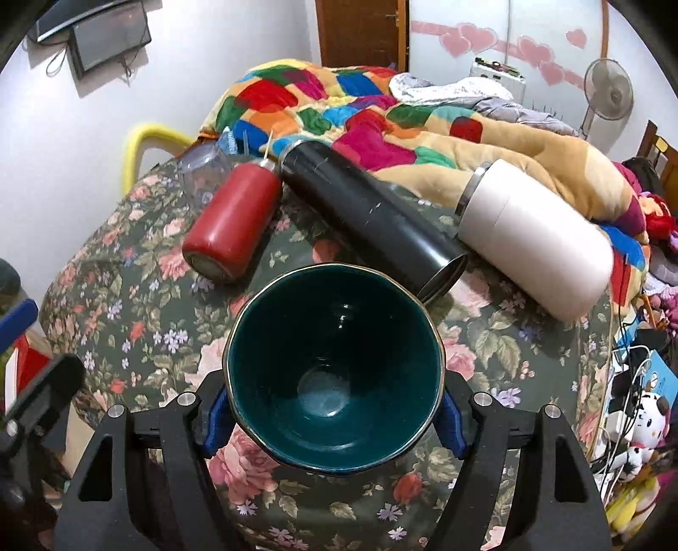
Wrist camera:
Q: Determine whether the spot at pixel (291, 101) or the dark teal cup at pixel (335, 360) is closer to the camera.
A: The dark teal cup at pixel (335, 360).
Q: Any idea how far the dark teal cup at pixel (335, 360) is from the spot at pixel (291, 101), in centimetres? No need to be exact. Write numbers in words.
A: Seventy-one centimetres.
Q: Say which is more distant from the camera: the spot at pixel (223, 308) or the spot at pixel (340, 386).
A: The spot at pixel (223, 308).
